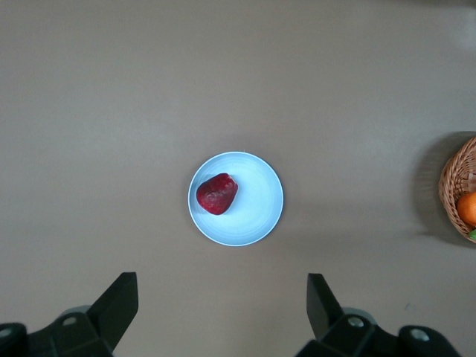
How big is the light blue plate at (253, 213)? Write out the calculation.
Physical size ≈ 19.8 cm
Opposite edges: (188, 198), (282, 198)
Size in pixels = 282 − 188 = 94 px
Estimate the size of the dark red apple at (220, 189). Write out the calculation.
Physical size ≈ 7.8 cm
Opposite edges: (203, 207), (232, 178)
Size in pixels = √((232 − 203)² + (207 − 178)²) = 41 px
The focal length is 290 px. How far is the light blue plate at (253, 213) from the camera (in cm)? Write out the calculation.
Depth = focal length × physical size / size in pixels = 290 × 19.8 / 94 = 61.1 cm
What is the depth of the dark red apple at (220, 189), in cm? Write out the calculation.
Depth = focal length × physical size / size in pixels = 290 × 7.8 / 41 = 55.2 cm
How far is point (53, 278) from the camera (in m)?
0.633
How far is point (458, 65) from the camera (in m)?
0.616
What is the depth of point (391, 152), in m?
0.625
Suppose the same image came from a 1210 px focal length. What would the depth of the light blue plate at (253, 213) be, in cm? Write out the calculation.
Depth = focal length × physical size / size in pixels = 1210 × 19.8 / 94 = 254.9 cm
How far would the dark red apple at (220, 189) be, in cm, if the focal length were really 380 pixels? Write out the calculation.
Depth = focal length × physical size / size in pixels = 380 × 7.8 / 41 = 72.3 cm
